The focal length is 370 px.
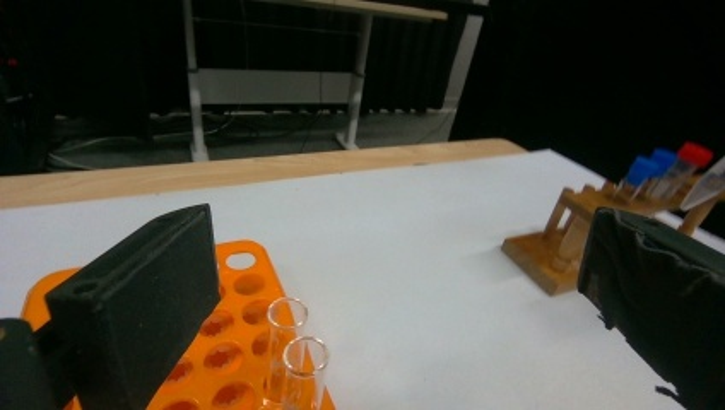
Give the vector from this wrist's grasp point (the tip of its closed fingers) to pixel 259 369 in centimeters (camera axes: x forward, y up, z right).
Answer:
(6.3, -7.2, -5.9)

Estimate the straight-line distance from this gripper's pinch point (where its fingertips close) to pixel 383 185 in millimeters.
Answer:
334

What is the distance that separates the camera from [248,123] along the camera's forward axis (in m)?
2.067

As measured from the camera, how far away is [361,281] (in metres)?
0.303

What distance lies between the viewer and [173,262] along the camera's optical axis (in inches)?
2.68

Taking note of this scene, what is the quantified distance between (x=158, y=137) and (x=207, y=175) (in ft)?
5.183

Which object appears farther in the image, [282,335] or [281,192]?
[281,192]

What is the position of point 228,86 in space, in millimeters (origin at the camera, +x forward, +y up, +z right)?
(1607, 518, -579)

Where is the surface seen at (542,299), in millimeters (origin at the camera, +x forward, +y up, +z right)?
(319, -82, 157)

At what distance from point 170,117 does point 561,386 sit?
7.150 feet

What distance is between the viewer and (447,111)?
2.834 meters

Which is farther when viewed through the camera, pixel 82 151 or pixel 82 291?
pixel 82 151

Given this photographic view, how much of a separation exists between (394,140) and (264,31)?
89.5 cm

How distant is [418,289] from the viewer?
0.306m

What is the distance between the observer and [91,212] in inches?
12.69

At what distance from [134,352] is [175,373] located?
0.136 metres

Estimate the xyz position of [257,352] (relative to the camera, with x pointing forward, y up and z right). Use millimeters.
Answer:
(185, -74, -52)

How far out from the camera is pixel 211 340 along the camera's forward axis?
0.603 ft

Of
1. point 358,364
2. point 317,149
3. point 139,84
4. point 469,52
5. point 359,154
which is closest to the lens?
point 358,364

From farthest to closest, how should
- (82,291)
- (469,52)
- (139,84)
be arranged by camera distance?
(469,52), (139,84), (82,291)

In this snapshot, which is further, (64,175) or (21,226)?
(64,175)

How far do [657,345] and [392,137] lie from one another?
86.32 inches

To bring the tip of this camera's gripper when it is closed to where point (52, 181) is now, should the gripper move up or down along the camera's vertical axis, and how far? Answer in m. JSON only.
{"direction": "up", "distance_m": 0.031}

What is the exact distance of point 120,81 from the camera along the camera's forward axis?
1410 millimetres

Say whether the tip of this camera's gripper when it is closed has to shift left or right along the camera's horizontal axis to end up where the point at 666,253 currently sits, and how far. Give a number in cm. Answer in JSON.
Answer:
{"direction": "right", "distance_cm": 4.3}

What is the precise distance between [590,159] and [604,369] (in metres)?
0.984

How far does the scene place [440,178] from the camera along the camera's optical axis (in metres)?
0.486
